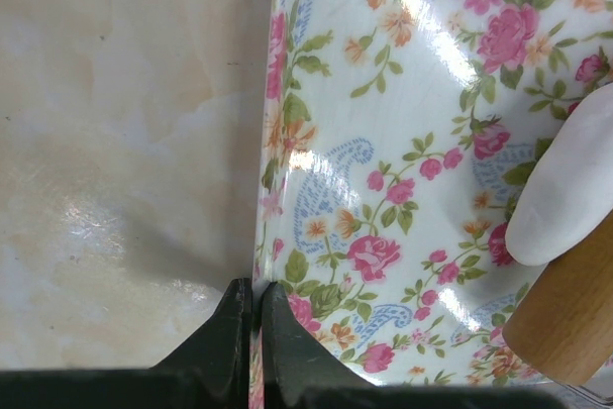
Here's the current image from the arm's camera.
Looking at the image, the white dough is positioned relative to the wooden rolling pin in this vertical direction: up.
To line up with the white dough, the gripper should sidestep right.
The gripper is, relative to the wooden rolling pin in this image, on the left.
